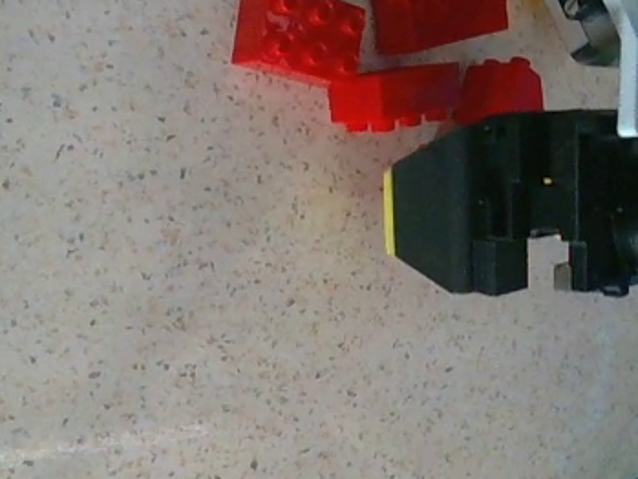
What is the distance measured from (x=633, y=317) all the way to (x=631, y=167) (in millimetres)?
281

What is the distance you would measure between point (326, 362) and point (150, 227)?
0.361 feet

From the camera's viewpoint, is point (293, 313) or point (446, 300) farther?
point (446, 300)

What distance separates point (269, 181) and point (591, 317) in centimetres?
26.5

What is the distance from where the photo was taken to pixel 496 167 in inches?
10.09

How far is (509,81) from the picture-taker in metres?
0.335

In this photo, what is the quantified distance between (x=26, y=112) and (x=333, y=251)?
0.479ft

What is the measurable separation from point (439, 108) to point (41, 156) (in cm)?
16.3

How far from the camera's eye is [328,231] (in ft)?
1.043

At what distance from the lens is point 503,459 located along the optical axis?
1.391ft

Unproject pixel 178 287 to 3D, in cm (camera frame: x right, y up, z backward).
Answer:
(-5.5, -1.9, -27.5)

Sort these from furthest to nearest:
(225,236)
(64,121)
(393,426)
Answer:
(393,426) → (225,236) → (64,121)

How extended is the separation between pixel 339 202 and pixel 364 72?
58 mm

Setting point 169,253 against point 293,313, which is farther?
point 293,313

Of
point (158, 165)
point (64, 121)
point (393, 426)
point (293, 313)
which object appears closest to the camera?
point (64, 121)

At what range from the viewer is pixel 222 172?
280mm

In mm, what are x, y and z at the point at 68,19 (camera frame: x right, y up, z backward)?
(-85, 74, -235)

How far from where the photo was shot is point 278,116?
29.4 centimetres

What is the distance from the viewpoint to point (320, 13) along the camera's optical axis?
274mm

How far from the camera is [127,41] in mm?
249

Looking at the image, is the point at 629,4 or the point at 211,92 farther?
the point at 211,92

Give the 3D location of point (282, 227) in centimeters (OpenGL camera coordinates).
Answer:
(-1.6, 0.5, -30.2)

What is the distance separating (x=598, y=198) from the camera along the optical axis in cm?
24.2
